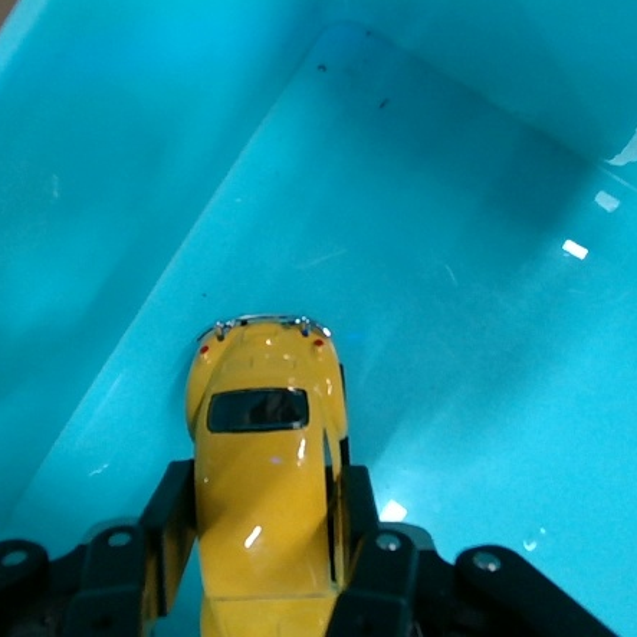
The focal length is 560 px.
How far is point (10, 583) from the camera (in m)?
0.101
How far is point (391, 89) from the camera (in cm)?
18.2
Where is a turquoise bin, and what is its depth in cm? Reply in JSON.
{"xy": [482, 158], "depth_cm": 17.8}
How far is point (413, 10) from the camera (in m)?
0.163
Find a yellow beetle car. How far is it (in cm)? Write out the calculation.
Position in the image: (265, 386)
Endpoints: (194, 480), (339, 473)
Apparent span = sqrt((339 - 194)^2 + (480 - 473)^2) = 145 px
Actual span: about 3.7 cm
Distance from the camera = focal length * actual span / apparent span = 560 * 3.7 / 145 = 14.3 cm
